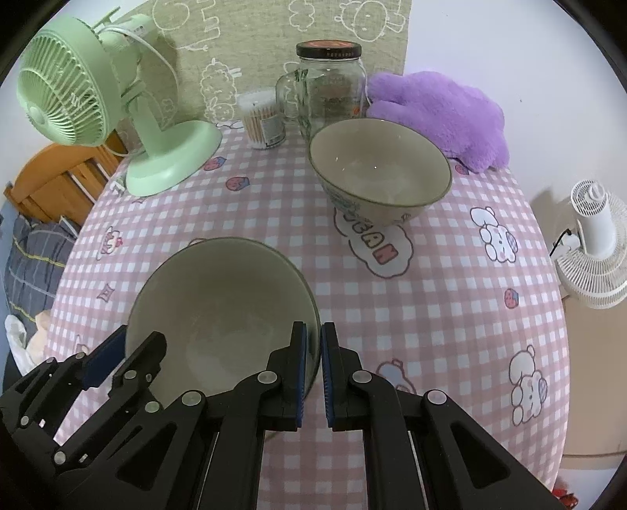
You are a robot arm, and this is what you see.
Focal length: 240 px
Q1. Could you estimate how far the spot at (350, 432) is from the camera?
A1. It's 5.9 in away.

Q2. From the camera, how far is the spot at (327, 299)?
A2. That's 7.8 in.

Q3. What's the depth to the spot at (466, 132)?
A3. It's about 8.9 in away.

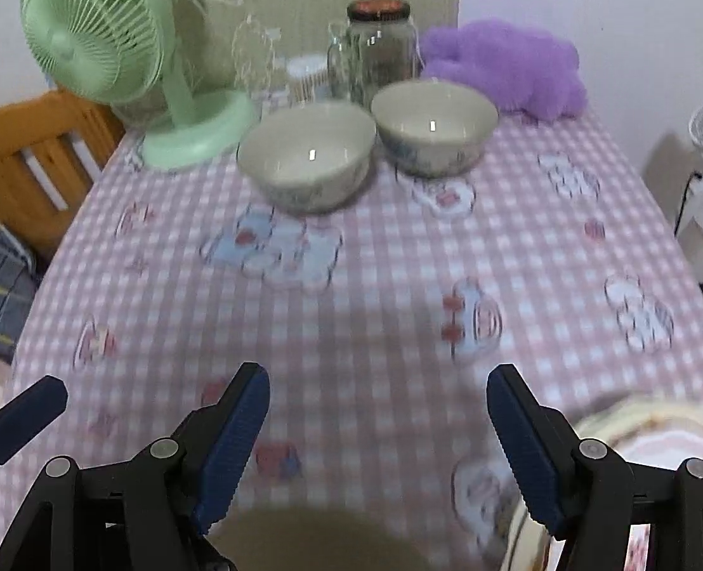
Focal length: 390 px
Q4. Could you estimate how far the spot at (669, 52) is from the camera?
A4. It's 15.3 in away.

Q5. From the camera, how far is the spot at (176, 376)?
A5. That's 11.1 in.

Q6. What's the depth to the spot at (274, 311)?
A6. It's about 12.1 in away.

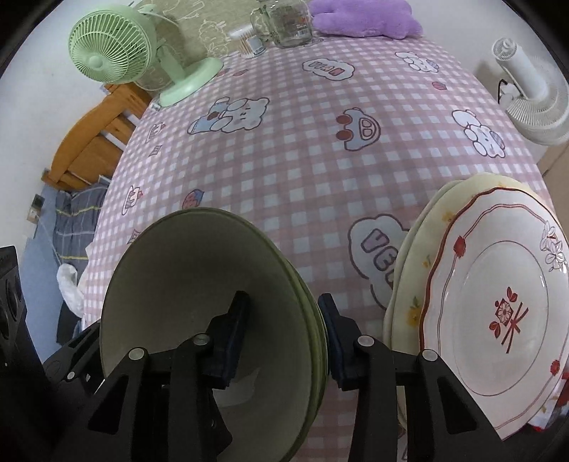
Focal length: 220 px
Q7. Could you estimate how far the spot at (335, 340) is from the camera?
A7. It's 3.1 in away.

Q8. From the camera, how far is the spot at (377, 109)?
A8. That's 7.7 in.

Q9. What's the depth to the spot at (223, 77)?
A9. It's about 12.8 in away.

